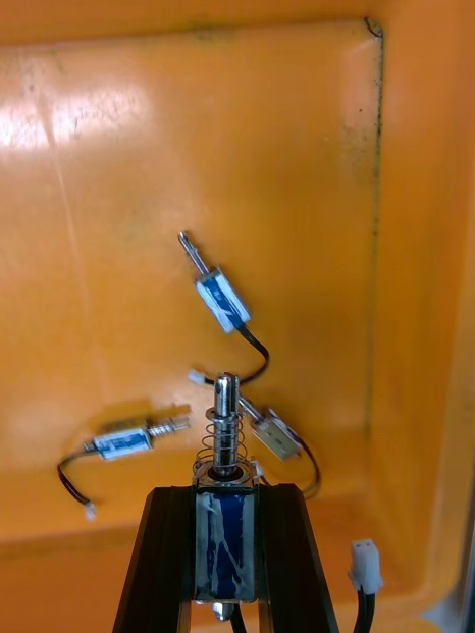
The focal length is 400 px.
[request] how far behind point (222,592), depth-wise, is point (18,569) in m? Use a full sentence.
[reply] In this image, point (18,569) is behind point (222,592) by roughly 0.149 meters.
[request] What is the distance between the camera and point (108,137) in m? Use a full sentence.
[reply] Looking through the camera, point (108,137) is about 0.177 meters away.
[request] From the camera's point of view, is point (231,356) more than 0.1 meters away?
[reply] yes
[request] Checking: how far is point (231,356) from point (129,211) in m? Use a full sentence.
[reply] The distance separating point (231,356) and point (129,211) is roughly 0.093 meters.
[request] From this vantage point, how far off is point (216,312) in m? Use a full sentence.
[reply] The estimated depth of point (216,312) from the camera is 0.196 meters.
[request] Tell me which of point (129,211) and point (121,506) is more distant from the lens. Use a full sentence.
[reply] Measured from the camera, the farther of point (129,211) and point (121,506) is point (121,506).
